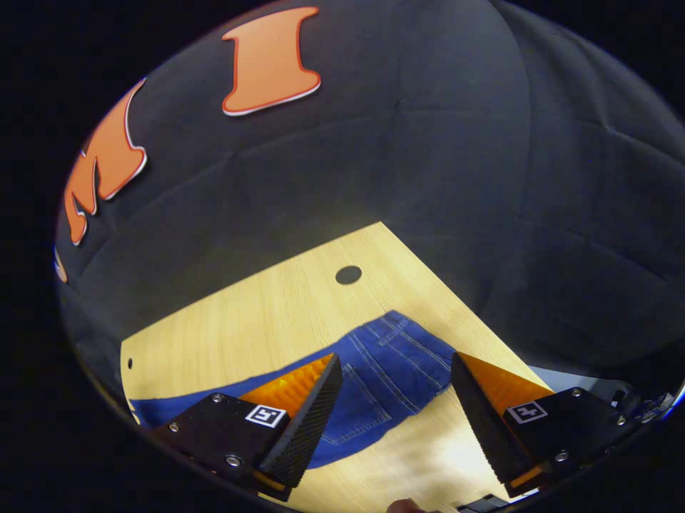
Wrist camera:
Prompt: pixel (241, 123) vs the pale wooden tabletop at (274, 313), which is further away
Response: pale wooden tabletop at (274, 313)

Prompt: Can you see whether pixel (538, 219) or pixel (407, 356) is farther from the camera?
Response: pixel (538, 219)

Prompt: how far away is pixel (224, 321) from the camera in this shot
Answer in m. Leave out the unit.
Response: 0.427

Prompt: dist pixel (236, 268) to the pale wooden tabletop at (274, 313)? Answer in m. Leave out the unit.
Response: 0.156

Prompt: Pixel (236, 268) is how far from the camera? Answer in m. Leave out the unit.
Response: 0.474

